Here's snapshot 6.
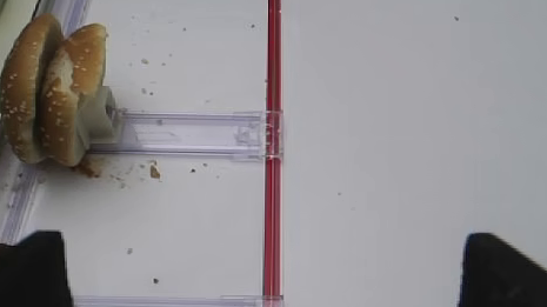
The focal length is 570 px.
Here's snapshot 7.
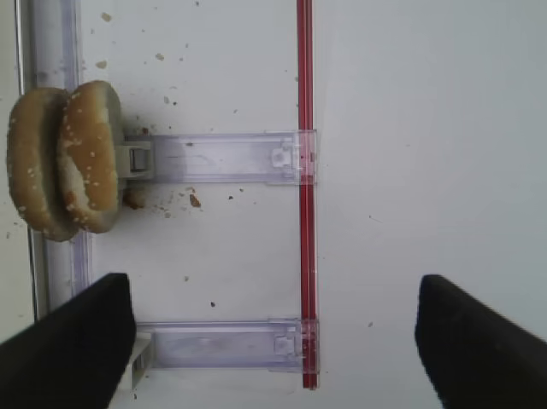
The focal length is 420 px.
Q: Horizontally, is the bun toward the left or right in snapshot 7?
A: left
